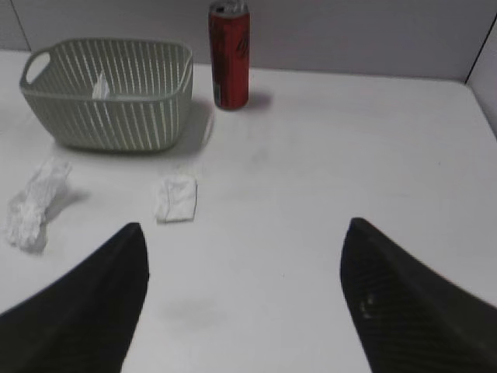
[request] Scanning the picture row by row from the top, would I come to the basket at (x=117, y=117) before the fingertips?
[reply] Yes.
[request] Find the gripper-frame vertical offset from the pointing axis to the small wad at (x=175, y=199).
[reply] Down by 14.6 centimeters.
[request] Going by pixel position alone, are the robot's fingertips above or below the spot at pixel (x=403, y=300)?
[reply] Above.
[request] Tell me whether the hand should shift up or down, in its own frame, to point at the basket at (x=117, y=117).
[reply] Down.
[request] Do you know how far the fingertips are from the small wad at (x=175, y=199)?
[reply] Approximately 35.0 centimeters.
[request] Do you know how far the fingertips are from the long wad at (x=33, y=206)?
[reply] Approximately 39.4 centimeters.
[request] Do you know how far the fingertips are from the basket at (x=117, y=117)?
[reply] Approximately 39.0 centimeters.
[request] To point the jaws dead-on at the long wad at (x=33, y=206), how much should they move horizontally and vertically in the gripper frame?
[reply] Left by 23.5 centimeters and down by 14.0 centimeters.
